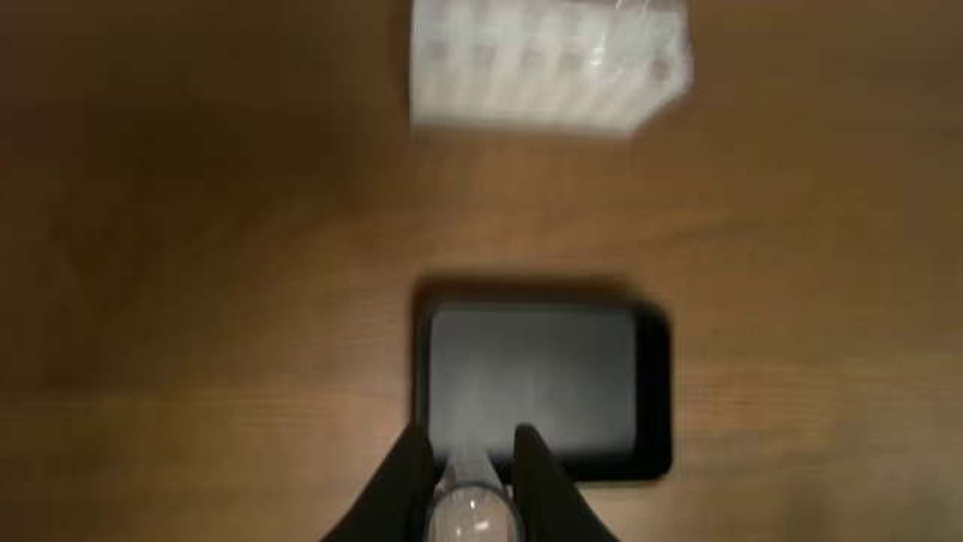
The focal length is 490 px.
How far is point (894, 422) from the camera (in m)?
0.417
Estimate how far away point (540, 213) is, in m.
0.393
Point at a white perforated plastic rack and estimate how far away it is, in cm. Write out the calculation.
Pixel: (543, 65)
Edges: (411, 68), (691, 68)
Span in the image = 691 - 411 = 280 px
Actual span ~ 19.3 cm
Depth = focal length * actual span / span in the image = 490 * 19.3 / 280 = 33.8 cm
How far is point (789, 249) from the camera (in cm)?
41.8
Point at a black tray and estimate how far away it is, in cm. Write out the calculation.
Pixel: (546, 360)
Edges: (415, 386), (669, 383)
Span in the image = sqrt((669 - 415)**2 + (386 - 383)**2) = 254 px
Actual span ~ 19.1 cm
Depth = focal length * actual span / span in the image = 490 * 19.1 / 254 = 36.8 cm
